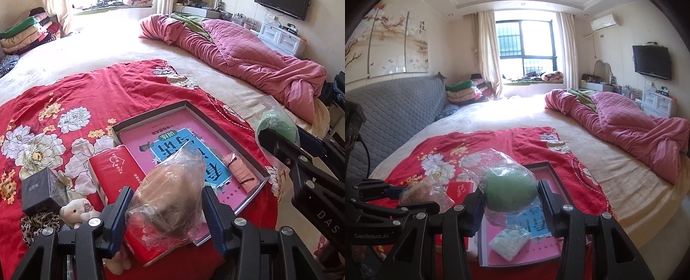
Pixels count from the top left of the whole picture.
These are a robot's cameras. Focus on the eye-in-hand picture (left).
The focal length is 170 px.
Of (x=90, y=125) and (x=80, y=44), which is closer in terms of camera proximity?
(x=90, y=125)

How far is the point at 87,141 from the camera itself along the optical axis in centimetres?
35.6

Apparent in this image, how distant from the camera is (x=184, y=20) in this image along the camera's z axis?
3.032 feet

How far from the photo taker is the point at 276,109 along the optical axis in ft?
0.41

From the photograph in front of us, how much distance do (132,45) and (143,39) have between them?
0.15 m

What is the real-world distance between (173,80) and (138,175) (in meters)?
0.47

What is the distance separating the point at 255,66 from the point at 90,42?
1.10 m

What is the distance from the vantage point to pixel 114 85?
547 mm

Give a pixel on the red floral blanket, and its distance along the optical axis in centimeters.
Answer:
[62, 99], 47.4 centimeters

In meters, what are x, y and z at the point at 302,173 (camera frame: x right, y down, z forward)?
(0.090, 0.022, 0.087)

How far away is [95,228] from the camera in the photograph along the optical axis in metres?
0.07

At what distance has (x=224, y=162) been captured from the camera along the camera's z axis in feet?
1.15

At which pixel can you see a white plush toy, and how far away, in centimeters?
(75, 212), 22.2 centimeters

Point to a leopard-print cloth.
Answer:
(35,227)

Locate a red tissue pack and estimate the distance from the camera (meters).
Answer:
(119, 171), 0.230 meters

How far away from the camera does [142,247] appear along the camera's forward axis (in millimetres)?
163

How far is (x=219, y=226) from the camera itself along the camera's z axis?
0.244ft

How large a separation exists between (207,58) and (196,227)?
2.768 feet

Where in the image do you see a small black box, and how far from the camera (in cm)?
[38,193], 20.2 cm

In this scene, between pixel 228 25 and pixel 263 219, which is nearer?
pixel 263 219

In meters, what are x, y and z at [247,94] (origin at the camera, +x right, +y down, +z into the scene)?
(0.303, -0.187, 0.609)

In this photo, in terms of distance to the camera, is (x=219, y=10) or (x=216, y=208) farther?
(x=219, y=10)

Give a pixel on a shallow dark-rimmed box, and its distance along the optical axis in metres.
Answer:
[221, 133], 0.401 metres
